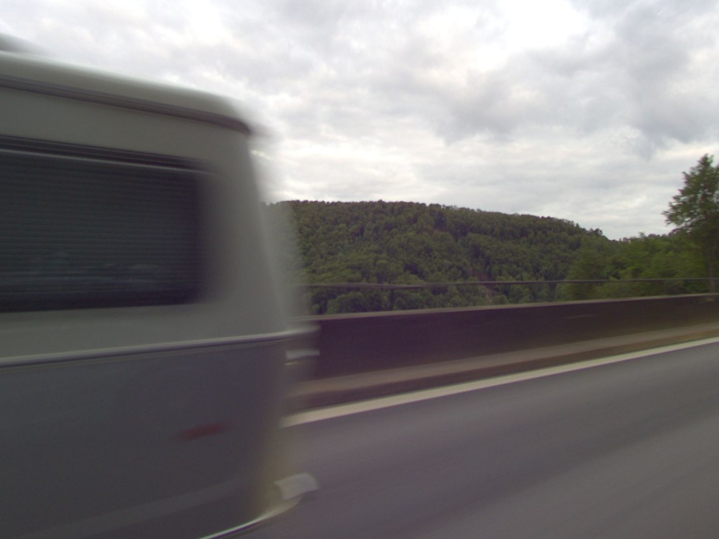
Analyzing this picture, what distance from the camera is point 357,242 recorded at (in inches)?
108

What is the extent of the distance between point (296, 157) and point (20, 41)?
1.05 m

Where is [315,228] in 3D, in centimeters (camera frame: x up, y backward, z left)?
(17, -248, 19)

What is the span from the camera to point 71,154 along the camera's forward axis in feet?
6.27

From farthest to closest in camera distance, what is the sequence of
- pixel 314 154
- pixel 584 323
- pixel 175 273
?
pixel 584 323
pixel 314 154
pixel 175 273

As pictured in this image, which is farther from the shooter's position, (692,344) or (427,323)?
(692,344)

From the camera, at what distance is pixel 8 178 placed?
179 cm

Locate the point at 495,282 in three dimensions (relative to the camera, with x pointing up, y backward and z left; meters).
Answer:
(-0.20, -9.31, -2.21)

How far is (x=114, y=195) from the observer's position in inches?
78.5

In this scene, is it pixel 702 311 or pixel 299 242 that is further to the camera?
pixel 702 311

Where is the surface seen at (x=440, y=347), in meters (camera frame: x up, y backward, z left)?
(-1.06, -8.14, -1.14)

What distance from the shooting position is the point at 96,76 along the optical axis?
195 cm

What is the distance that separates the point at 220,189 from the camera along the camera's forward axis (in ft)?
7.56

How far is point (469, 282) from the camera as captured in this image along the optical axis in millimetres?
8904

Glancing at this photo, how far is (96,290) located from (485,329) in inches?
294

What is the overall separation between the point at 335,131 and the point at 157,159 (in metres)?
0.86

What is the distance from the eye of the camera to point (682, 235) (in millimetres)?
77687

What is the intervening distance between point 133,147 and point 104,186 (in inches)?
6.7

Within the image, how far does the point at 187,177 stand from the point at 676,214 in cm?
8828

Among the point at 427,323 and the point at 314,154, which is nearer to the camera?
the point at 314,154

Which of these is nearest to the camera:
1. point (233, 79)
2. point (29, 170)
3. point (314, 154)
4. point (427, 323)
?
point (29, 170)

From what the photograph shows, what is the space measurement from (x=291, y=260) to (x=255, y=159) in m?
0.44

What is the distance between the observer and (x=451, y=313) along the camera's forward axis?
832cm
